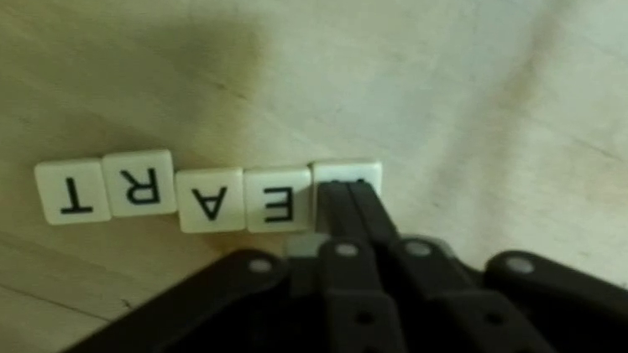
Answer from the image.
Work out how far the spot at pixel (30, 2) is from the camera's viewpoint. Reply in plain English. It's 14.2 cm away.
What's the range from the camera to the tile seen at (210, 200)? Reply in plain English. Roughly 17.3 cm from the viewpoint.
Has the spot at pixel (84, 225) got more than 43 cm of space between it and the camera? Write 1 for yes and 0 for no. 0
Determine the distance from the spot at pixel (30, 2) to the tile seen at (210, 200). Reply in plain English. 7.0 cm
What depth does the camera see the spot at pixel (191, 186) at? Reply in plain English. Depth: 17.0 cm.
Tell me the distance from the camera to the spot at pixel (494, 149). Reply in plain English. Its depth is about 17.8 cm.
